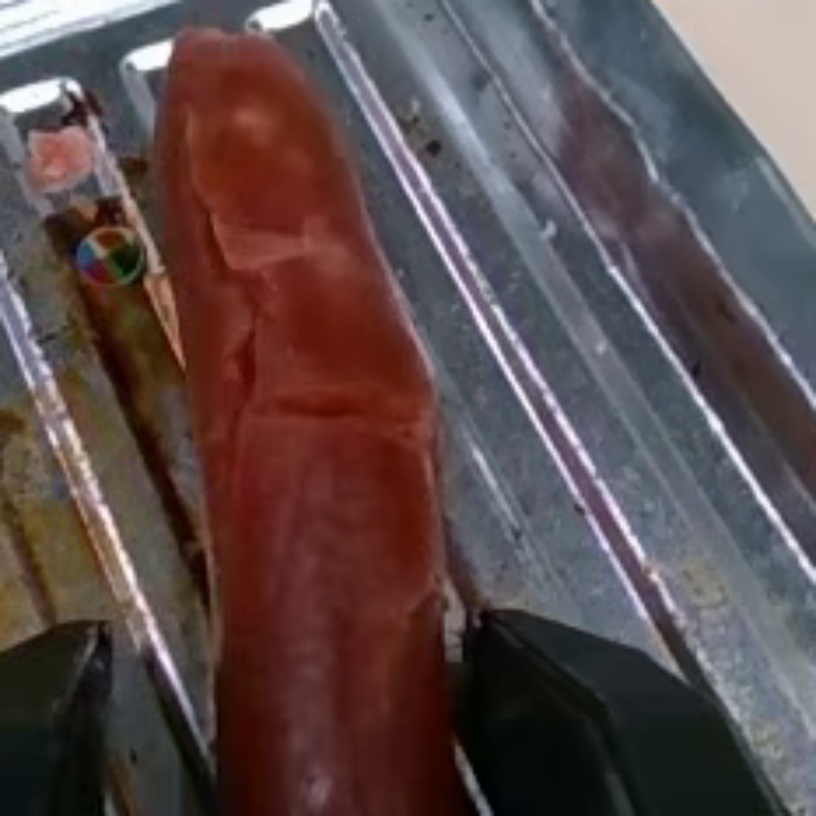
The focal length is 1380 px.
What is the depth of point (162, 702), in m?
0.110
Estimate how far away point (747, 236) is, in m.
0.117
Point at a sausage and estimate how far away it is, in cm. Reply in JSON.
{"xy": [320, 761], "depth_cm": 8.8}
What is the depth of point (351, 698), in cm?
9.0
